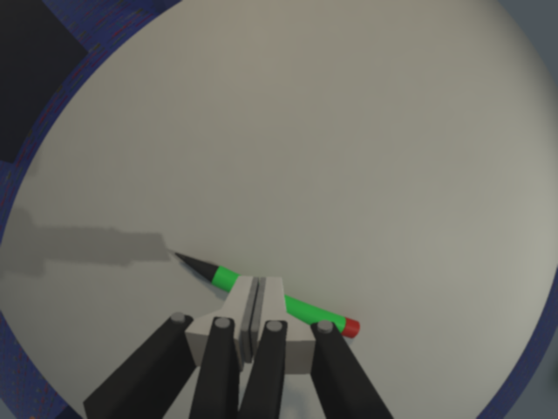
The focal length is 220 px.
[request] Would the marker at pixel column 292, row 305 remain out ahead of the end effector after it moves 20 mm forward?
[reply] Yes
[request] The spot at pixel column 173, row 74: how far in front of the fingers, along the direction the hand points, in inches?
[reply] Roughly 3.6 in ahead of the tips.
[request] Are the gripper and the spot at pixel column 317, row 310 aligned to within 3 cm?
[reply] No
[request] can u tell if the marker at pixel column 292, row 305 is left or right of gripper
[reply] My answer: right.
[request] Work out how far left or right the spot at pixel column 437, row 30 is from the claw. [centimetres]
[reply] Estimate: 23.5 cm to the right.
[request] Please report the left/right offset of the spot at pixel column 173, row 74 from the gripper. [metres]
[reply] Looks like 0.086 m to the left.
